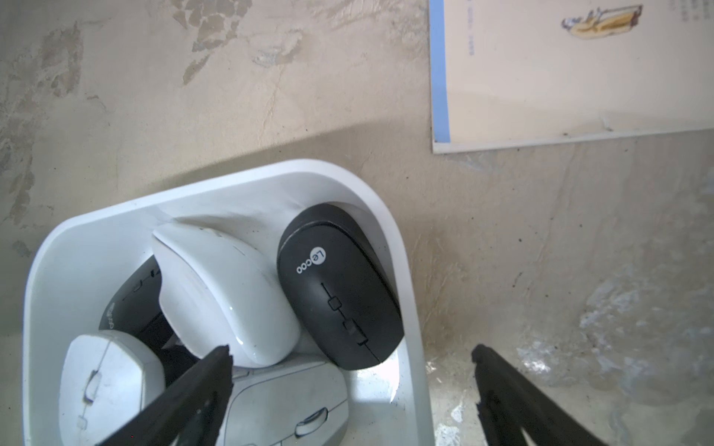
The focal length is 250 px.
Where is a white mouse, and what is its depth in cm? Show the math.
Position in the image: (224, 304)
Edges: (191, 225), (251, 367)
Size in the image = √((251 − 191)² + (367 − 225)²) = 154 px
True size ≈ 8.7 cm
Depth = focal length × true size ÷ size in the image = 250 × 8.7 ÷ 154 = 14.1 cm
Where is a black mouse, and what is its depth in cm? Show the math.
Position in the image: (338, 291)
Edges: (295, 312), (380, 265)
Size in the image = √((380 − 295)² + (312 − 265)²) = 97 px
True size ≈ 5.8 cm
Depth = focal length × true size ÷ size in the image = 250 × 5.8 ÷ 97 = 14.9 cm
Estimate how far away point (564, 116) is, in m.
0.142
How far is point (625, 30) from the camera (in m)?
0.138
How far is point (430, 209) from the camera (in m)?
0.163
